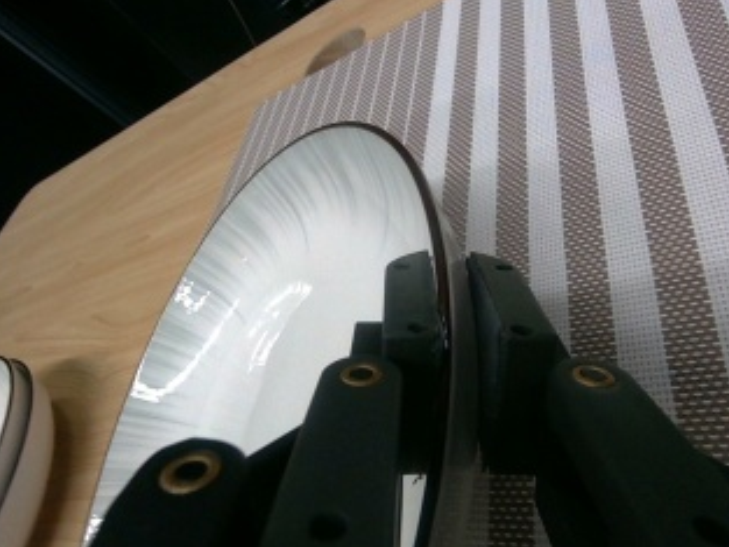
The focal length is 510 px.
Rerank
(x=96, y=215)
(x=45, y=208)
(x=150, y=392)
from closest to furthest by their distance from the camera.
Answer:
1. (x=150, y=392)
2. (x=96, y=215)
3. (x=45, y=208)

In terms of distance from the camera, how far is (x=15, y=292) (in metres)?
0.485

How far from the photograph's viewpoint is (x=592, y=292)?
0.137 m

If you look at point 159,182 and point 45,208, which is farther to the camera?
point 45,208

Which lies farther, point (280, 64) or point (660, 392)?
point (280, 64)

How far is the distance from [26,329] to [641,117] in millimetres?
443

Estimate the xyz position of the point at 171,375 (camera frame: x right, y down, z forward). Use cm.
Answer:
(-6.9, 3.7, 18.7)

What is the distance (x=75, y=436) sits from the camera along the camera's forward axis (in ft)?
0.895

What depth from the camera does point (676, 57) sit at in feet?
0.525

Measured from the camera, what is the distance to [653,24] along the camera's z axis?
17.3cm

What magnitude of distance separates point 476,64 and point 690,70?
95 mm

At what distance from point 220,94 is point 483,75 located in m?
0.276

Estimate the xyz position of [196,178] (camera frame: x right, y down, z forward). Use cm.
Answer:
(-11.6, -6.7, 36.1)

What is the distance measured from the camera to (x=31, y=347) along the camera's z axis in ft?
1.254

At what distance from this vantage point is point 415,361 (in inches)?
2.96

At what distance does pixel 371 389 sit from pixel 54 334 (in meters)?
0.371

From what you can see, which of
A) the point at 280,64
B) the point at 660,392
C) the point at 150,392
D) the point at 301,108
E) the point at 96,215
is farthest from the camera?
the point at 96,215

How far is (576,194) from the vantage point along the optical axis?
0.157 m

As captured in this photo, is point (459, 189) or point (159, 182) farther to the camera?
point (159, 182)

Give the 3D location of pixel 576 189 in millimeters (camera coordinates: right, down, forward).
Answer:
(68, -27, 158)

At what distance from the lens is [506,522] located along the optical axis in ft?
0.380

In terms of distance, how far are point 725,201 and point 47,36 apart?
5.106 ft

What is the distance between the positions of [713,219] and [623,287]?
2.9 cm
